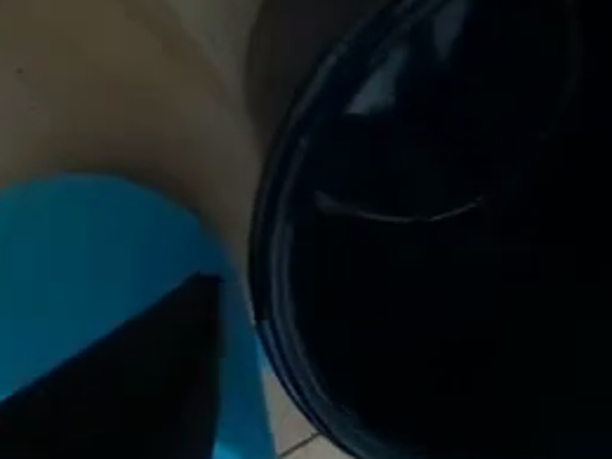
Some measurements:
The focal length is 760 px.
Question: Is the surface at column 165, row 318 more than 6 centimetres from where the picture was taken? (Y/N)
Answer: Y.

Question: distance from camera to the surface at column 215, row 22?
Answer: 18.3 centimetres.

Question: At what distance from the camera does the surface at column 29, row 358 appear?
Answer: 12.1 centimetres.

